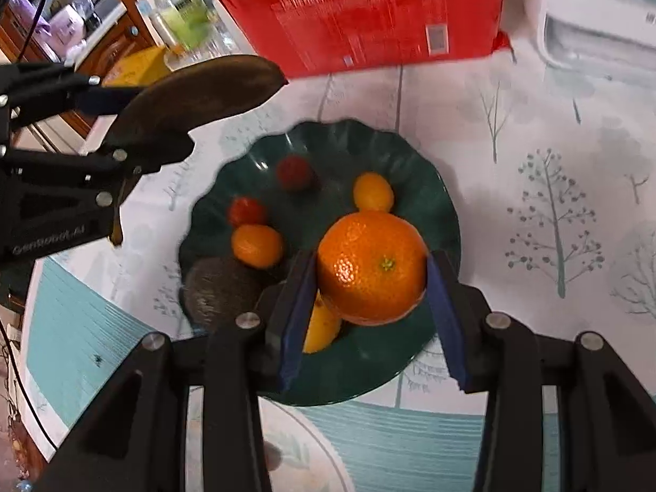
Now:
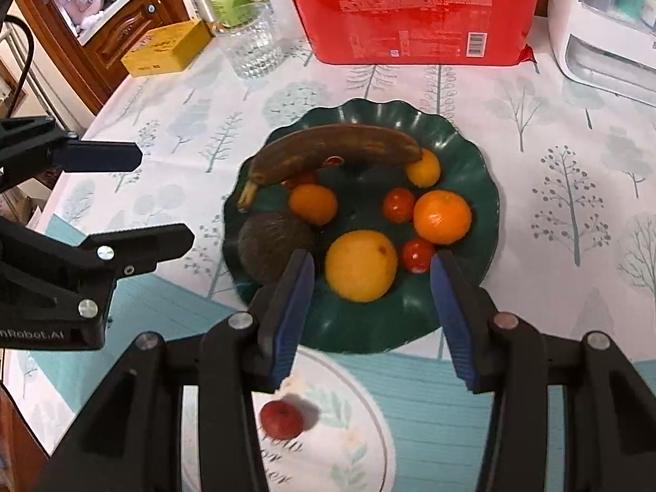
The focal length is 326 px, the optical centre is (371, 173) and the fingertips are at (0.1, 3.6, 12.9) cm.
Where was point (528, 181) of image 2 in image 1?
[502, 199]
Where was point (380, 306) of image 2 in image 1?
[332, 355]
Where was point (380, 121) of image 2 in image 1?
[329, 145]
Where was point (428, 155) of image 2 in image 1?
[380, 182]
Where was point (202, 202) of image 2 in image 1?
[166, 243]
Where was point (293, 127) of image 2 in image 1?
[241, 159]
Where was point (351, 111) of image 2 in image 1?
[299, 136]
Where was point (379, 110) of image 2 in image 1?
[328, 131]
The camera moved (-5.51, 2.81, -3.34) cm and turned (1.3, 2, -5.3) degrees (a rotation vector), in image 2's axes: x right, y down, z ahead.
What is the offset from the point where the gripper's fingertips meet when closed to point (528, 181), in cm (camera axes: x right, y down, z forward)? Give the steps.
Match in image 1: (502, 199)
Lens distortion: too large to triangulate
Depth ~ 28.8 cm
Right of the camera ~ 15.1 cm
Down from the camera ~ 0.8 cm
Offset = (right, down, depth) - fingertips = (15.1, 0.8, 28.8) - (0.1, 3.6, 12.9) = (15.0, -2.8, 15.9) cm
Between the fingers? no
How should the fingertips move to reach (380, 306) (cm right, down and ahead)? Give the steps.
Match in image 1: (332, 355)
Lens distortion: too large to triangulate
Depth ~ 23.7 cm
Right of the camera ~ 0.6 cm
Down from the camera ~ 10.3 cm
Offset = (right, down, depth) - fingertips = (0.6, 10.3, 23.7) - (0.1, 3.6, 12.9) = (0.5, 6.7, 10.8) cm
Between the fingers? no
